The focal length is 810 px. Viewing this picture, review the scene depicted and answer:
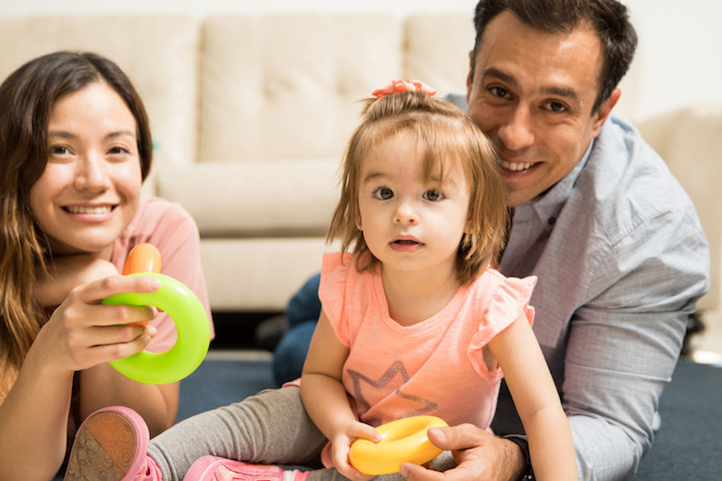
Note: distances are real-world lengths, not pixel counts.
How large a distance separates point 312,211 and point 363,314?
4.33 ft

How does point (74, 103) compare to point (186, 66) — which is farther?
point (186, 66)

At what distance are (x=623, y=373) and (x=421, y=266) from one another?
38 cm

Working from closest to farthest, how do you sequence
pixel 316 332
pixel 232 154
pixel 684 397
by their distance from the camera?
pixel 316 332
pixel 684 397
pixel 232 154

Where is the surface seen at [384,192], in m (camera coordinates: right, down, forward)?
(0.03, -0.06, 1.04)

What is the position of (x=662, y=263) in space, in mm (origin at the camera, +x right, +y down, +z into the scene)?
(450, 34, 1208)

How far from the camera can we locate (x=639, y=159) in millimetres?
1307

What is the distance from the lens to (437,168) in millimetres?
1014

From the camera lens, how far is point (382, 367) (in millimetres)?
1074

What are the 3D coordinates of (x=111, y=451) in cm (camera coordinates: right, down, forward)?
(-29, 24, 93)

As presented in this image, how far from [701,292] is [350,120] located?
1.98 metres

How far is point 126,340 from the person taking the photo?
936mm

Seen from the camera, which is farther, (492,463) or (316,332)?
(316,332)

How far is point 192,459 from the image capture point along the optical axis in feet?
3.37

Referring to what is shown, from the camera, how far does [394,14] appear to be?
3.34m

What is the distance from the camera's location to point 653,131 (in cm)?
238

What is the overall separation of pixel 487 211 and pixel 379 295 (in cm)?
18

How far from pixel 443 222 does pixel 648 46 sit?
101 inches

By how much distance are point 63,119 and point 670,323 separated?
94cm

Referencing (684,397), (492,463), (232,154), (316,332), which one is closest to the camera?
(492,463)

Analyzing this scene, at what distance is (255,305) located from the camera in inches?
95.9

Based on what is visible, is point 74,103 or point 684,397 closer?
point 74,103

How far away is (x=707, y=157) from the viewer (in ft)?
7.33
